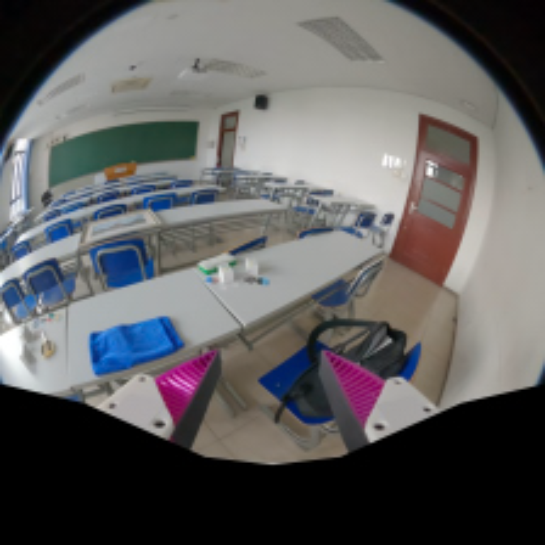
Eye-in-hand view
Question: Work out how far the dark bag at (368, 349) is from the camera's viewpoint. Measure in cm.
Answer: 64.6

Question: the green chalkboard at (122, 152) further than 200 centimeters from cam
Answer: Yes.

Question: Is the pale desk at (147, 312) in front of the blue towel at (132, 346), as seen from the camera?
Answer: No.

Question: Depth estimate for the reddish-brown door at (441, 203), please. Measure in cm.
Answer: 268.1

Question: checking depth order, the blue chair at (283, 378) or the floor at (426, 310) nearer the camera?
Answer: blue chair

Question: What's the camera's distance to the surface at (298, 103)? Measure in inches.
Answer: 150.4

